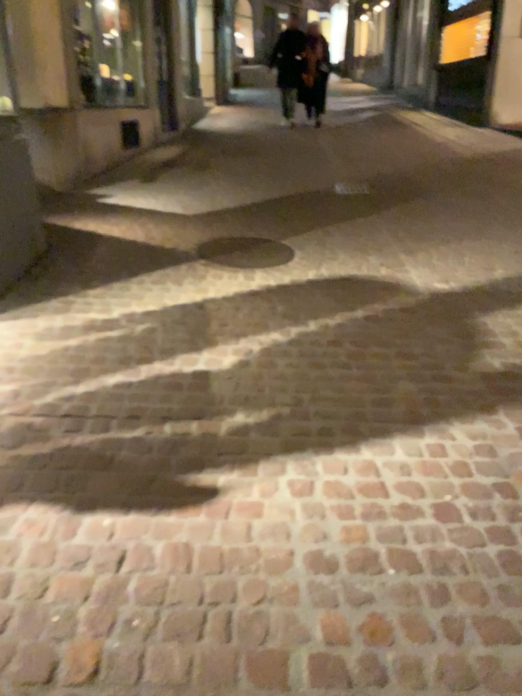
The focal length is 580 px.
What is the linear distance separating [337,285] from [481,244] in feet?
4.43

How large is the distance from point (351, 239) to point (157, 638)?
3425mm

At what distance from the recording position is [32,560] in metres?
1.63

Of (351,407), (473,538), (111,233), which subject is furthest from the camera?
(111,233)

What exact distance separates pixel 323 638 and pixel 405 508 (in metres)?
0.55

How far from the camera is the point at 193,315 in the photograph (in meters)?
3.15

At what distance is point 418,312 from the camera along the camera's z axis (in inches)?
128

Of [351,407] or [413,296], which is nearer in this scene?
[351,407]

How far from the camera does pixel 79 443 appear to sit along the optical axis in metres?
2.13

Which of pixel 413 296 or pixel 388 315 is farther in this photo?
pixel 413 296

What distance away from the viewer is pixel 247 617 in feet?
4.91

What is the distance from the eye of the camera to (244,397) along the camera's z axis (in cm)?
244

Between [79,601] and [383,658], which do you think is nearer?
[383,658]

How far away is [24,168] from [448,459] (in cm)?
296

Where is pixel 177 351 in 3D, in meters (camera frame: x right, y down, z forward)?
(-0.40, 0.05, 2.78)

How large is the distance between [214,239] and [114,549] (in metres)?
2.96

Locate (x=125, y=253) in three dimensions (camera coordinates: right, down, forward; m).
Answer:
(-0.95, -0.62, 4.12)

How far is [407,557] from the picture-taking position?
5.49 feet

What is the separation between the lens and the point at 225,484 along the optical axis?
1938 millimetres

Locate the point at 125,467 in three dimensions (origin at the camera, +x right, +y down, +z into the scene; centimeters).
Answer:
(-46, 44, 200)

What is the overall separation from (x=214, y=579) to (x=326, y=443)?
721 mm

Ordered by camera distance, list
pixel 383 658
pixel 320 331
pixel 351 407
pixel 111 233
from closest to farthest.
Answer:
pixel 383 658 → pixel 351 407 → pixel 320 331 → pixel 111 233

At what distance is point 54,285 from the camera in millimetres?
3533
